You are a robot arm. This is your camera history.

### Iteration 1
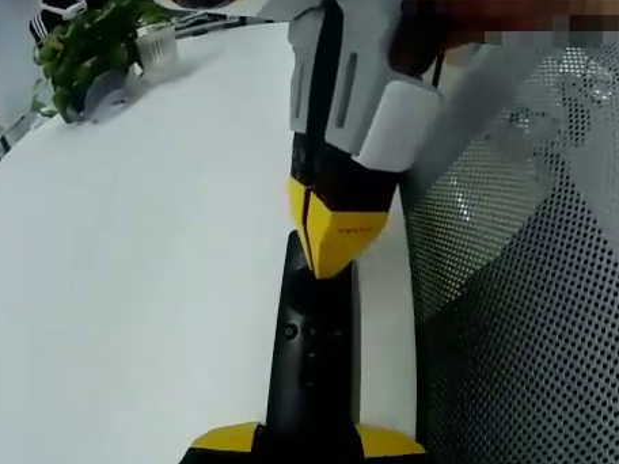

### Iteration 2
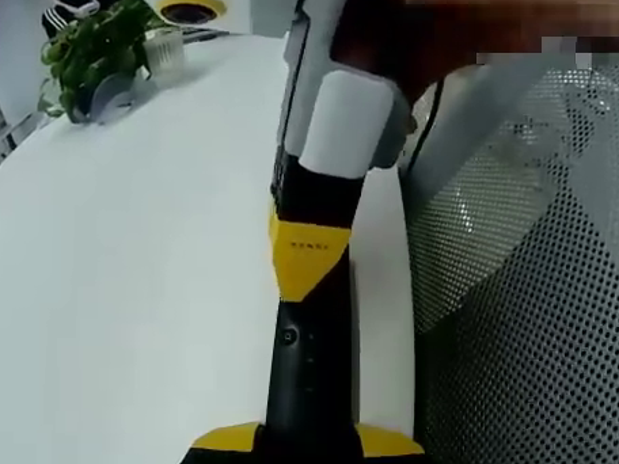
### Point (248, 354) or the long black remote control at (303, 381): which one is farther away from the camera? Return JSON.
{"value": "point (248, 354)"}

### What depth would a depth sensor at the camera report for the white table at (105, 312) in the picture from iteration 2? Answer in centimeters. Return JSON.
{"value_cm": 15.5}

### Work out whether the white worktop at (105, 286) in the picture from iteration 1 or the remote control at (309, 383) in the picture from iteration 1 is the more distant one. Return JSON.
{"value": "white worktop"}

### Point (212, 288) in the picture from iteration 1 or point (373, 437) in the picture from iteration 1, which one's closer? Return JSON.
{"value": "point (373, 437) in the picture from iteration 1"}

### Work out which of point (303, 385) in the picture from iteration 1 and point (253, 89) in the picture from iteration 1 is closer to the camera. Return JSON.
{"value": "point (303, 385) in the picture from iteration 1"}

